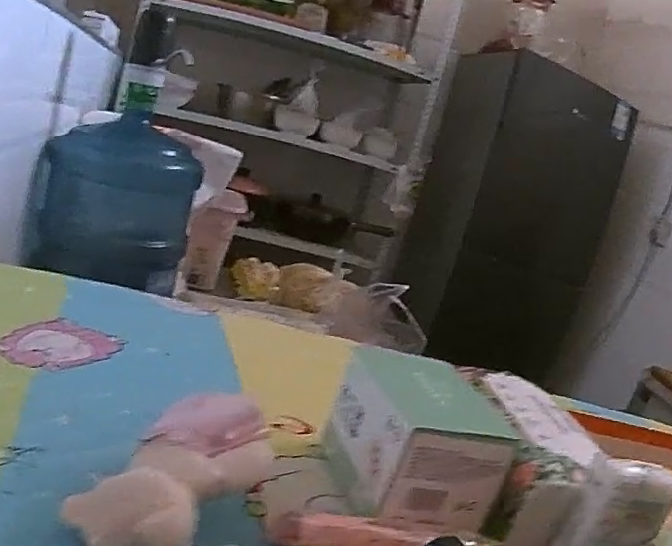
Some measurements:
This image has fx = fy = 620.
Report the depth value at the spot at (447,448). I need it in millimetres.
The spot at (447,448) sits about 263 mm away.
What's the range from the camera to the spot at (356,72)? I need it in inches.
Approximately 87.7 in.
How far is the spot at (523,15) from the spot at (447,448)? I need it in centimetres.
Close to 230.2 cm.
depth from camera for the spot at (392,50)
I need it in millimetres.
Looks like 2053 mm.
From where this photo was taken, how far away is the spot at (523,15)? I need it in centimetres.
Looks like 216.5 cm.
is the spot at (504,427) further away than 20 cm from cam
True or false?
True
